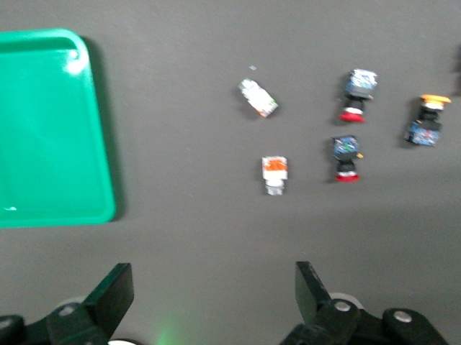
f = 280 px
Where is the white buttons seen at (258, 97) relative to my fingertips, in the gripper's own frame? 2.0 in to the right, then 6.3 in up, then 11.3 in forward
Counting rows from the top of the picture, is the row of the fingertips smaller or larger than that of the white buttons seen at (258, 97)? Larger
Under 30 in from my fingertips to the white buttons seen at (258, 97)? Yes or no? Yes
